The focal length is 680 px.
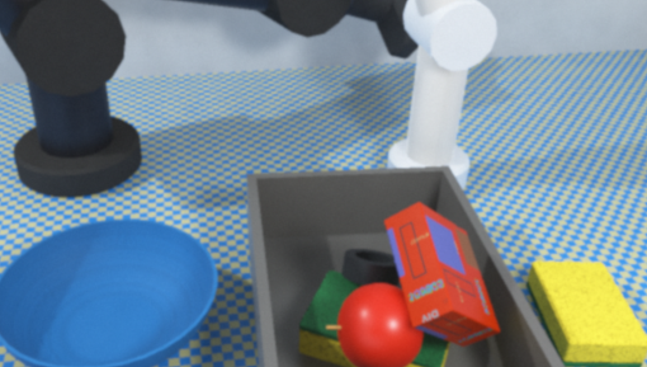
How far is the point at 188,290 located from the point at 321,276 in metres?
0.126

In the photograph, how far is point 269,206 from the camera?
0.663m

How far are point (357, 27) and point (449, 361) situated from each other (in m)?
0.615

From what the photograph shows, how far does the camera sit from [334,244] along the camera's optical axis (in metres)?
0.680

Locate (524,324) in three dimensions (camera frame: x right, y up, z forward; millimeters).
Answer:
(146, -102, 502)

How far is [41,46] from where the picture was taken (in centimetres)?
63.8

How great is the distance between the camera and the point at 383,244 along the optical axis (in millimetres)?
684

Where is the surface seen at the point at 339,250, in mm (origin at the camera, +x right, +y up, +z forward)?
(16, -66, 672)

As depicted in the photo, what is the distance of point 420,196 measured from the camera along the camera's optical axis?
68.2 cm

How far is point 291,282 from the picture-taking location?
2.064 feet

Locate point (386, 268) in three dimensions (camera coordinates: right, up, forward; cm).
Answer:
(5.2, -7.1, 56.8)

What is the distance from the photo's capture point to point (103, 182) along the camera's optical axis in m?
0.735

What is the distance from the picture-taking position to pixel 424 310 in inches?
18.29

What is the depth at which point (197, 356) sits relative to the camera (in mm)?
552
